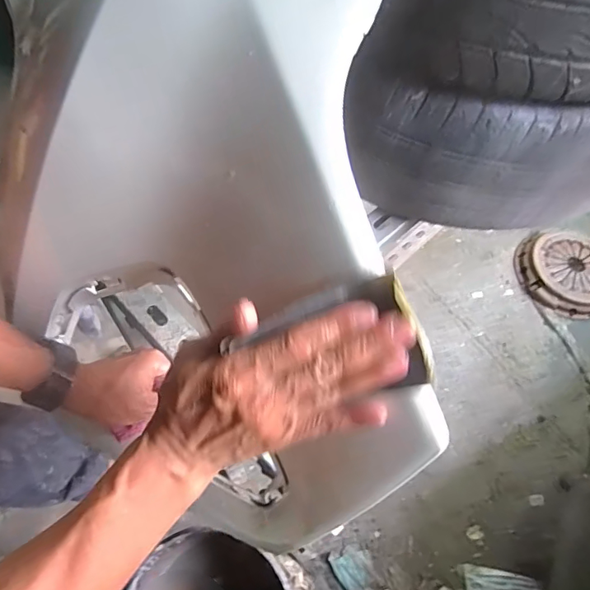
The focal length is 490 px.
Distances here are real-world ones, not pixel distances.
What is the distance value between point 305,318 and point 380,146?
298 millimetres

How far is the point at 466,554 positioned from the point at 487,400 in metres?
0.39

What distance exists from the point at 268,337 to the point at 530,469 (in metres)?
1.19

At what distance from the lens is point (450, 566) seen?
3.697 ft

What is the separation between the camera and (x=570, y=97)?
0.43m

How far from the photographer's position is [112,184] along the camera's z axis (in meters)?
0.35

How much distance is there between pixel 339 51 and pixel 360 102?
0.702 ft

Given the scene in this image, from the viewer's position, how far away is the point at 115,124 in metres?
0.33

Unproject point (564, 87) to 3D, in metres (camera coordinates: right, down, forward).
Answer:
(0.216, -0.165, 0.421)

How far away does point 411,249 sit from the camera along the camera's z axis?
1.32m

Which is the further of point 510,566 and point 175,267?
point 510,566

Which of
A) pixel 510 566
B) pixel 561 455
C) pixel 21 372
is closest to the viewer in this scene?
pixel 21 372

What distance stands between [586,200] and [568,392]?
95.8cm

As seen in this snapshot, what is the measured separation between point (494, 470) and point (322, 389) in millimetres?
1127

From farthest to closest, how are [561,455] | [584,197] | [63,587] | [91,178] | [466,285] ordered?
[466,285] → [561,455] → [584,197] → [91,178] → [63,587]

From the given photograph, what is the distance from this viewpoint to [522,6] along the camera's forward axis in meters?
0.36

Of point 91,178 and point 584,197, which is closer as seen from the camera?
point 91,178

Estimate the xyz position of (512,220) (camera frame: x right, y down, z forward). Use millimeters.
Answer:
(240, -81, 569)

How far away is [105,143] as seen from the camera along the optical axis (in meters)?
0.33

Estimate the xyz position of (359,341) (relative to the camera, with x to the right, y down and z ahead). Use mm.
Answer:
(36, 27, 280)

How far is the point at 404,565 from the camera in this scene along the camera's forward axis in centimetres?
111.6

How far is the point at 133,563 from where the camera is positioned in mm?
294

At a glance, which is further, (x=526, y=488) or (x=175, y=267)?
(x=526, y=488)
